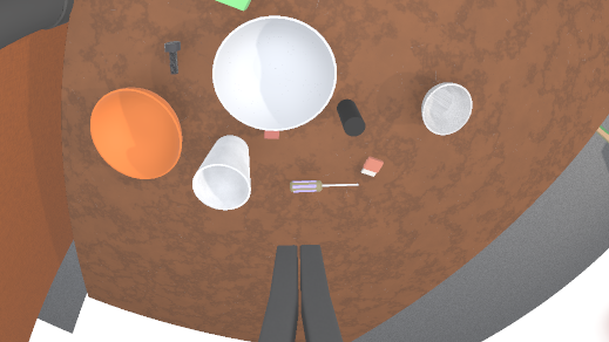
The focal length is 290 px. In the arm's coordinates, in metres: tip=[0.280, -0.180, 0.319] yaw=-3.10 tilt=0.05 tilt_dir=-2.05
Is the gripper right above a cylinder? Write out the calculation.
Cylinder: at (350, 117)
Where the gripper would land: (289, 53)
Offset right in the picture ≈ 0.077 m
Offset up in the picture ≈ -0.073 m
Picture right, in the arm's axes = (cos(yaw), sin(yaw)) = (cos(-3.10), sin(-3.10)) = (-0.999, -0.042)
Picture up, in the arm's axes = (-sin(yaw), cos(yaw)) = (0.042, -0.999)
Move = offset right × picture right + offset up × picture up = 0.077 × (-0.999, -0.042) + (-0.073) × (0.042, -0.999) = (-0.080, 0.070) m
Target = tip + move = (0.280, -0.180) + (-0.080, 0.070) = (0.200, -0.110) m
Length of the move = √((-0.080)² + 0.070²) = 0.106 m
Lined up (within 0.02 m)? 0.106 ≥ 0.02, so no
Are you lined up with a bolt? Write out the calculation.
Bolt: at (173, 55)
Where the gripper would land: (289, 53)
Offset right in the picture ≈ -0.158 m
Offset up in the picture ≈ 0.018 m
Picture right, in the arm's axes = (cos(yaw), sin(yaw)) = (cos(-3.10), sin(-3.10)) = (-0.999, -0.042)
Picture up, in the arm's axes = (-sin(yaw), cos(yaw)) = (0.042, -0.999)
Move = offset right × picture right + offset up × picture up = -0.158 × (-0.999, -0.042) + 0.018 × (0.042, -0.999) = (0.159, -0.011) m
Target = tip + move = (0.280, -0.180) + (0.159, -0.011) = (0.439, -0.191) m
Length of the move = √(0.159² + (-0.011)²) = 0.159 m
Lined up (within 0.02 m)? 0.159 ≥ 0.02, so no
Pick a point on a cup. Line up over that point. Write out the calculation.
Cup: at (223, 179)
Where the gripper would land: (289, 53)
Offset right in the picture ≈ -0.113 m
Offset up in the picture ≈ -0.184 m
Picture right, in the arm's axes = (cos(yaw), sin(yaw)) = (cos(-3.10), sin(-3.10)) = (-0.999, -0.042)
Picture up, in the arm's axes = (-sin(yaw), cos(yaw)) = (0.042, -0.999)
Move = offset right × picture right + offset up × picture up = -0.113 × (-0.999, -0.042) + (-0.184) × (0.042, -0.999) = (0.105, 0.189) m
Target = tip + move = (0.280, -0.180) + (0.105, 0.189) = (0.385, 0.009) m
Length of the move = √(0.105² + 0.189²) = 0.216 m
Lined up before the move (within 0.02 m)? 0.216 ≥ 0.02, so no
